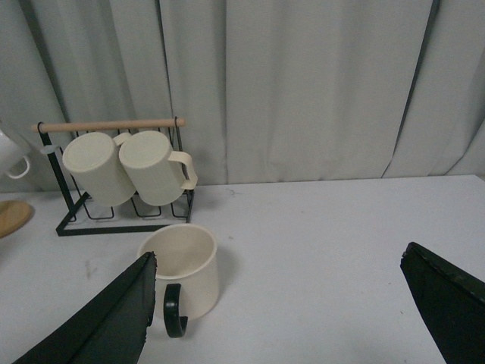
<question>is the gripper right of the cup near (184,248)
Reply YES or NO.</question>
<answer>YES</answer>
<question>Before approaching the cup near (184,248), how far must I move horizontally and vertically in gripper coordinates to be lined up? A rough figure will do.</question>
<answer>9 cm to the left, 21 cm down</answer>
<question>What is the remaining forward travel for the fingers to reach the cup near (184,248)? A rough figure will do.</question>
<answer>24 cm</answer>
